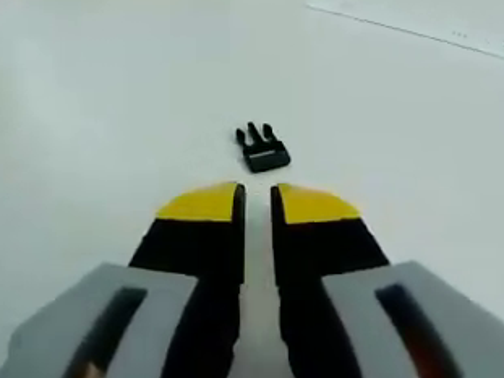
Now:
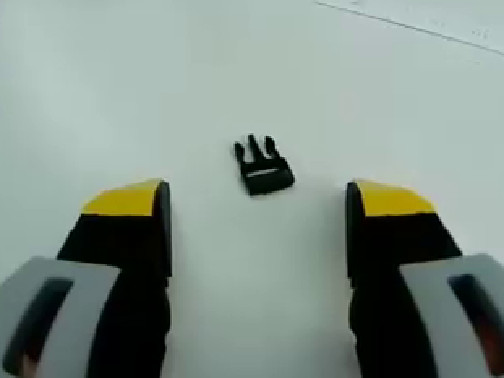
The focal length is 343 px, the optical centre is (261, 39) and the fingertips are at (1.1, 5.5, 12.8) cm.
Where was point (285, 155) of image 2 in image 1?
[281, 139]
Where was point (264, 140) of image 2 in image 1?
[263, 126]
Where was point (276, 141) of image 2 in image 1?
[272, 127]
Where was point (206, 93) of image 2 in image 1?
[207, 88]
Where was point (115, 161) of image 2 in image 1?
[121, 155]
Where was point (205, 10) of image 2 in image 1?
[203, 15]
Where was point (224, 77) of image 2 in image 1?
[223, 74]
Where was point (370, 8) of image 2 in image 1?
[358, 12]
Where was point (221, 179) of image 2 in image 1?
[224, 160]
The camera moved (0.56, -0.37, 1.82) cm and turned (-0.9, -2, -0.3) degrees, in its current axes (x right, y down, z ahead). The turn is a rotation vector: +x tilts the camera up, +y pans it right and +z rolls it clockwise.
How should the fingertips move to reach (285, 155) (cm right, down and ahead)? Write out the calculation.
In image 1: (281, 139)
Lens distortion: too large to triangulate
Estimated depth ≈ 14.7 cm
Right of the camera ≈ 1.1 cm
Down from the camera ≈ 5.2 cm
Offset = (right, down, depth) − fingertips = (1.1, 5.2, 14.7) − (1.1, 5.5, 12.8) = (0.0, -0.3, 1.9) cm
Is that point where the fingertips would close? no
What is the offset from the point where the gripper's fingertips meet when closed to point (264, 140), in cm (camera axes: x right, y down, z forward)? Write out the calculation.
In image 1: (263, 126)
Lens distortion: small
With the camera's turn undone = (263, 126) rotated by (0.9, 2, 0.3) degrees = (275, 120)
Shift in y = 120 − 140 = -20 px
Pixels from centre = 120 − 39 = 81 px
Depth = (focal length × move down − pixels from centre × move ahead) / shift = (343 × (-0.37) − 81 × 1.82) / (-20) = (-126.91 − 147.42) / (-20) = -274.33 / (-20) = 13.7 cm
Right of the camera = (x − centre x) × depth / focal length = (264 − 261) × 13.7 / 343 = 0.1 cm
Down from the camera = (y − centre y) × depth / focal length = (140 − 39) × 13.7 / 343 = 4.0 cm
Offset = (right, down, depth) − fingertips = (0.1, 4.0, 13.7) − (1.1, 5.5, 12.8) = (-1.0, -1.5, 0.9) cm
Is that point where the fingertips would close? maybe
